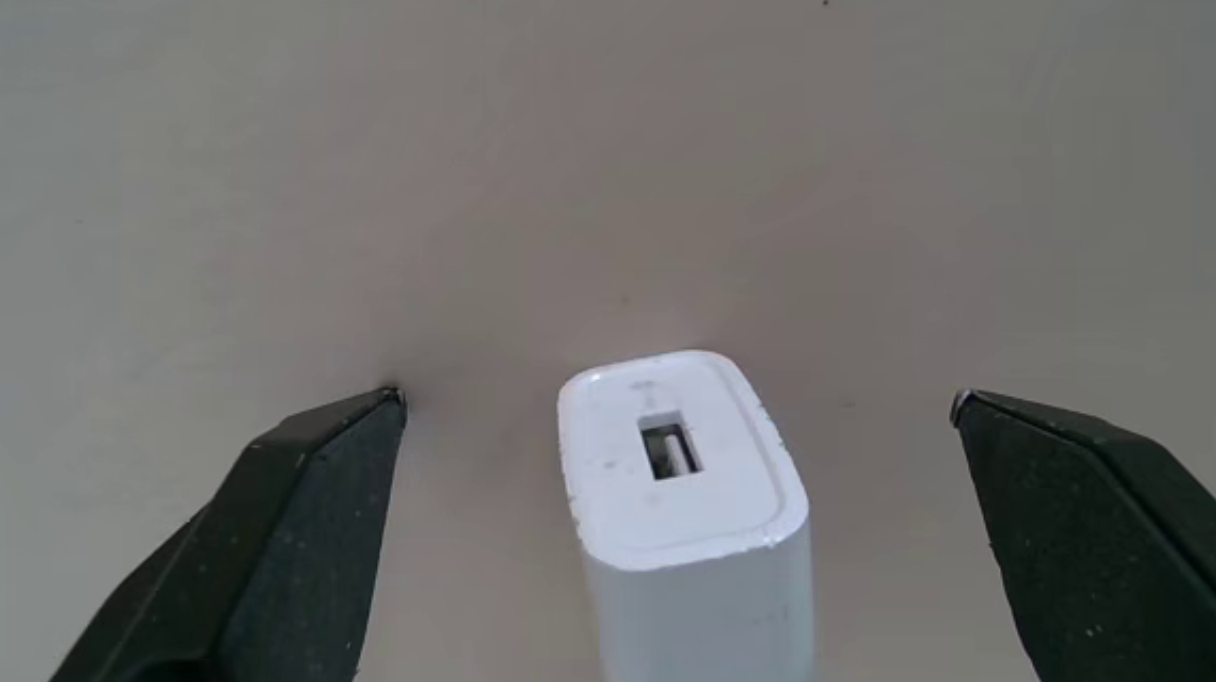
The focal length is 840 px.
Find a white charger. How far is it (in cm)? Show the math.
Location: (688, 495)
Opposite edges: (598, 624), (811, 582)
Size in pixels = √((811 − 598)² + (624 − 582)²) = 217 px
True size ≈ 2.2 cm
Depth = focal length × true size ÷ size in pixels = 840 × 2.2 ÷ 217 = 8.5 cm
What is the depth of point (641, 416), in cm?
9.6
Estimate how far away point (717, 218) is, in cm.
10.4
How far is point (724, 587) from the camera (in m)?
0.08
